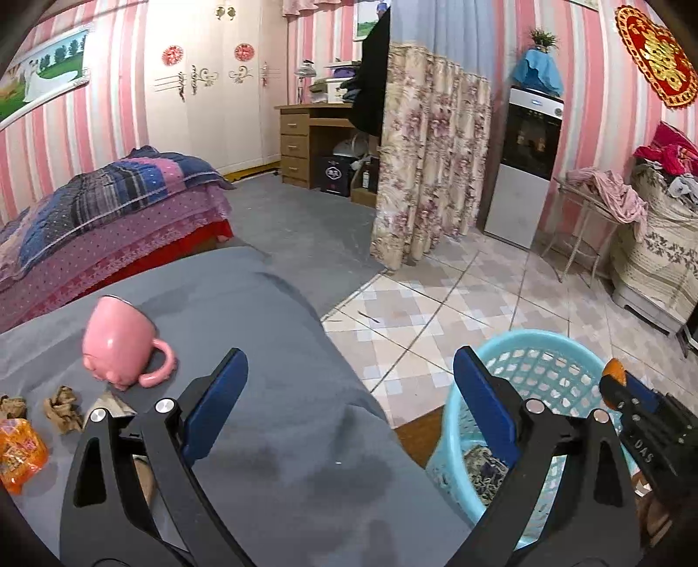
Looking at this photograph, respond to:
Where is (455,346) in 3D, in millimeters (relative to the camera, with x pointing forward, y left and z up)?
(888, -381, -244)

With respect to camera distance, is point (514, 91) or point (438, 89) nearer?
point (438, 89)

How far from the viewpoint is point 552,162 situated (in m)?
1.17

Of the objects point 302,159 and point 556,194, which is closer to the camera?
point 556,194

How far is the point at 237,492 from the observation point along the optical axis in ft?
0.45

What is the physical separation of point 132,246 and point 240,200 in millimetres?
1294

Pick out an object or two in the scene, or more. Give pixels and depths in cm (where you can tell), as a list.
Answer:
- grey cloth-covered table [279,393]: 21.0 cm
- basket [541,349]: 26.4 cm
- pink mug [120,345]
- orange packet [20,454]

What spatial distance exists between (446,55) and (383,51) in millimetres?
498

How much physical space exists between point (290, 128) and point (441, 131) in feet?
5.09

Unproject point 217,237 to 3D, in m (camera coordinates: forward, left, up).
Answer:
(1.173, 0.626, 0.192)

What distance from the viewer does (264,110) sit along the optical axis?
7.735 feet

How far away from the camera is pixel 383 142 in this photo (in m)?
0.90

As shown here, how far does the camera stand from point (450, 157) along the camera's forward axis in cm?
107.1

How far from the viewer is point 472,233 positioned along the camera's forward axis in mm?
1640

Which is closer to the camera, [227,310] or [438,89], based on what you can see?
[227,310]

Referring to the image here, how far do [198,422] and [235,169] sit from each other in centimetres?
286.4

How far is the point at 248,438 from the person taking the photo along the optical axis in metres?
0.17

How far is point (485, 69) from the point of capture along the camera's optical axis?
0.93 m
